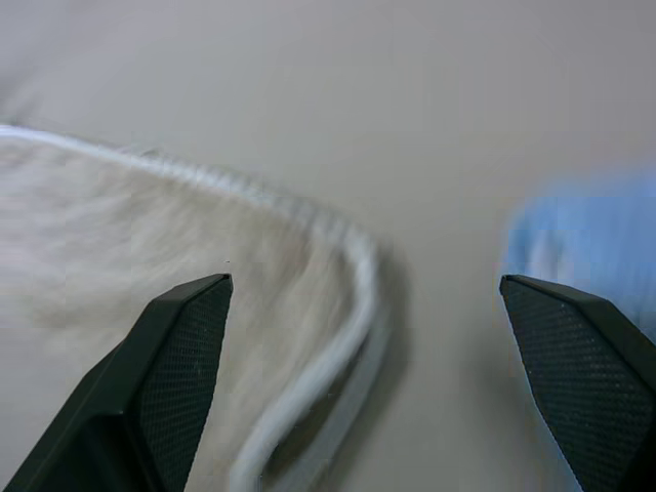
Prompt: Could you tell me how far apart the point at column 115, row 188 and the point at column 368, row 347 really are? Roughly is fine. Tell me briefly.
Response: It comes to 7 in.

Prompt: Distance, the point at column 378, row 442 to the point at column 81, row 268? Roughly is fine. Tell me briefly.
Response: Straight line: 7 in.

Prompt: Which is closest to the camera between the point at column 160, row 208 and the point at column 378, row 442? Tell me briefly.
Response: The point at column 378, row 442, by the look of it.

Prompt: From where this photo was taken, how far away is the point at column 356, row 252? Roughly is fine. Tell me briefly.
Response: Approximately 7 in.

